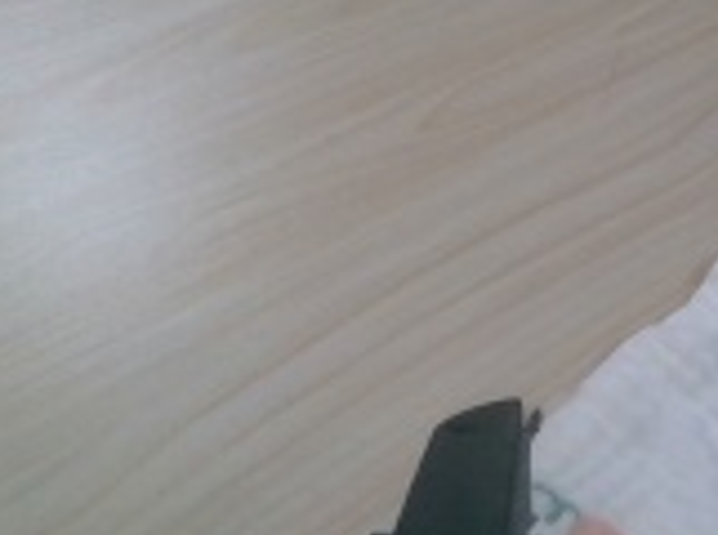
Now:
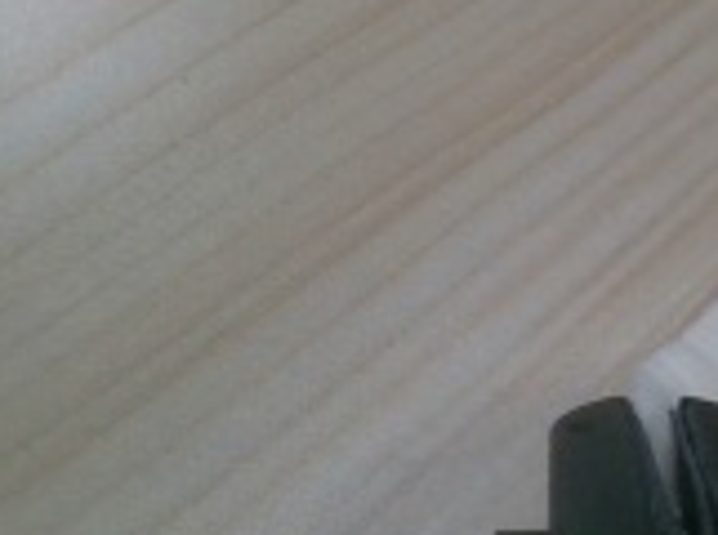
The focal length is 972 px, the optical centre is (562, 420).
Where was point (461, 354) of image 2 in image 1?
hidden
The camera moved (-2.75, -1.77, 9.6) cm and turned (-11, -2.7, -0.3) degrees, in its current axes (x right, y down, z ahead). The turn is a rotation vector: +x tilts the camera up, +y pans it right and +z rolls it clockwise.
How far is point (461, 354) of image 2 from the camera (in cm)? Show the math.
In image 1: hidden, so can't triangulate
Estimated depth: about 12.2 cm
